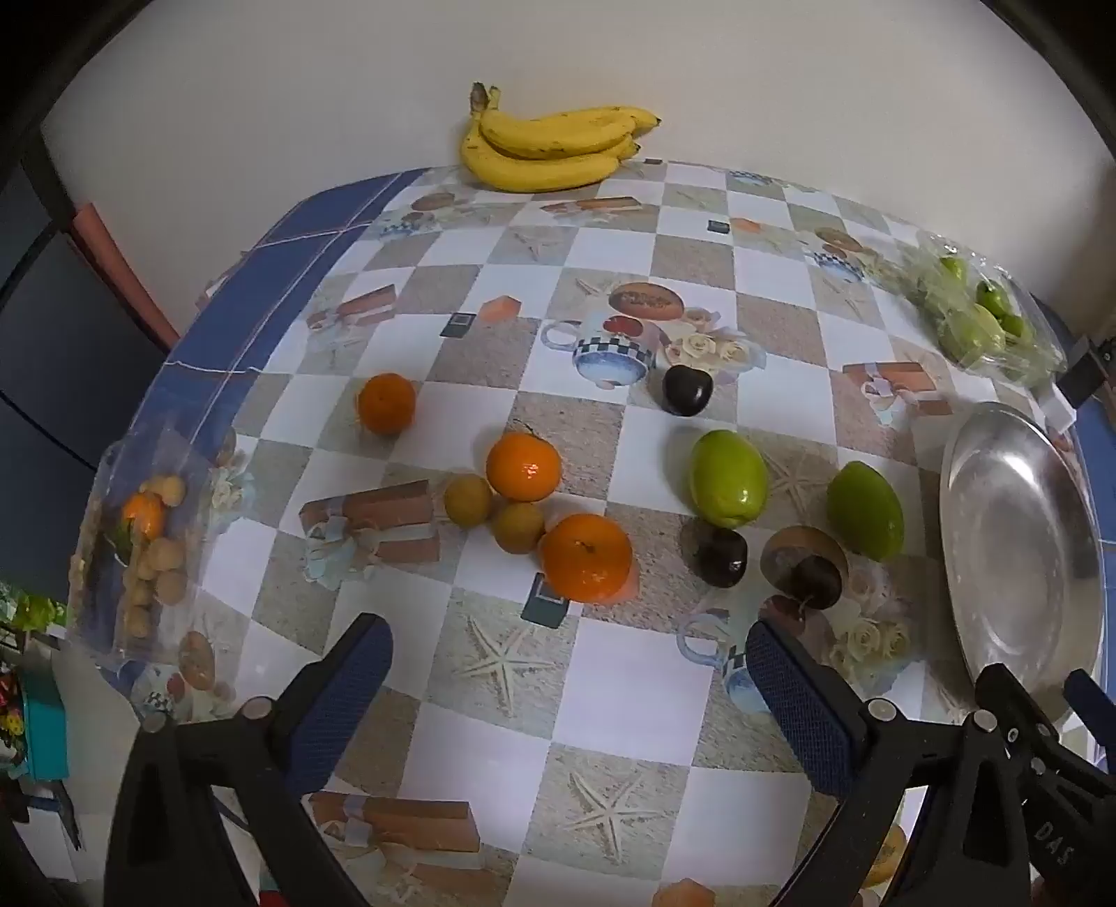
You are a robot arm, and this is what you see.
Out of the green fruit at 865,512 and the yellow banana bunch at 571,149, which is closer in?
green fruit

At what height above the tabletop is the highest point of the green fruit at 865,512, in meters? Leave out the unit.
0.029

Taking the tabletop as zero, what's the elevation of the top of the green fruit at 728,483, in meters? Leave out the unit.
0.031

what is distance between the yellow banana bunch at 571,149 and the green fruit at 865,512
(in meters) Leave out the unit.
0.406

